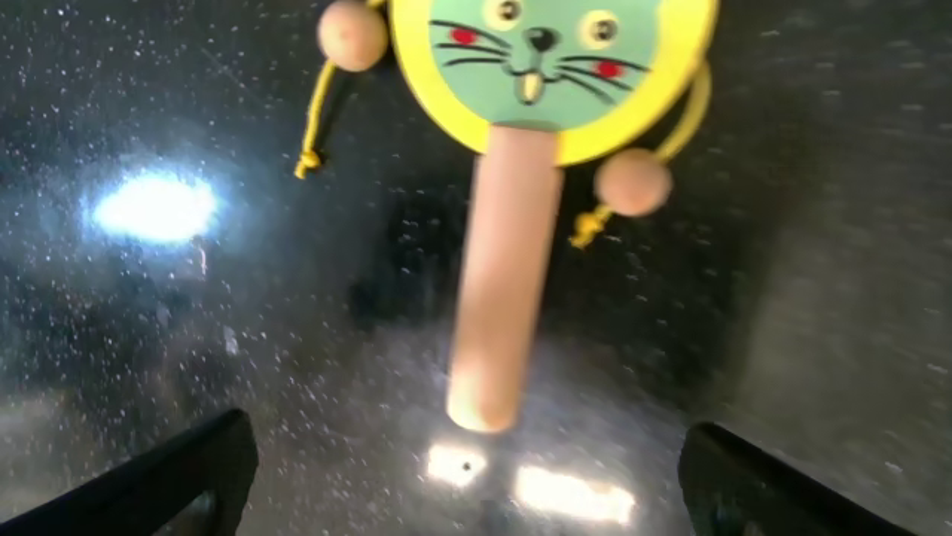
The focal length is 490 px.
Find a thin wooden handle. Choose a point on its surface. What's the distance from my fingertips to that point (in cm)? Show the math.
Where the fingertips would meet: at (474, 422), depth ≈ 9.9 cm
Thin wooden handle: at (516, 185), depth ≈ 7.9 cm
Forward = object depth − fingertip depth = 7.9 − 9.9 = -2.0 cm
Right of the fingertips ≈ 0.7 cm
Down from the fingertips ≈ -4.5 cm
Distance = √(forward² + right² + down²) = √((-2.0)² + 0.7² + (-4.5)²) = 5.0 cm
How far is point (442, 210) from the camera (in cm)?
9.7
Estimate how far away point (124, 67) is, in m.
0.096
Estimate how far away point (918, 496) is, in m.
0.103
